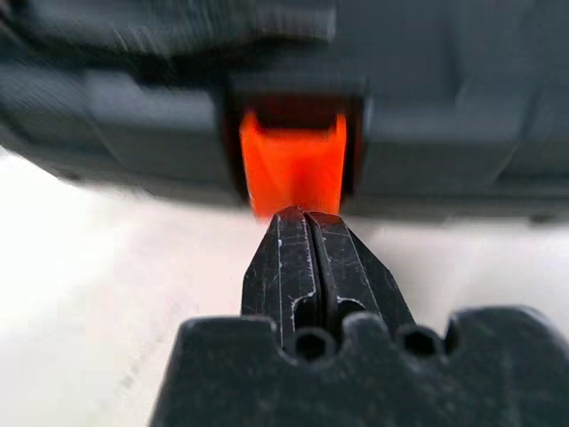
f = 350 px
Give me the depth of the orange latch at <292, 165>.
1) 3.7 inches 2) 5.5 inches 3) 8.0 inches
Answer: 1)
does the surface at <140, 131> exceed 2 inches in distance from the camera
1) No 2) Yes
Answer: 2)
Has the surface at <138, 231> got more than 10 inches of space between it and the camera?
1) No 2) Yes
Answer: 1)
Tell me the distance from the camera to the surface at <125, 290>.
1) 5.2 inches 2) 2.9 inches
Answer: 1)
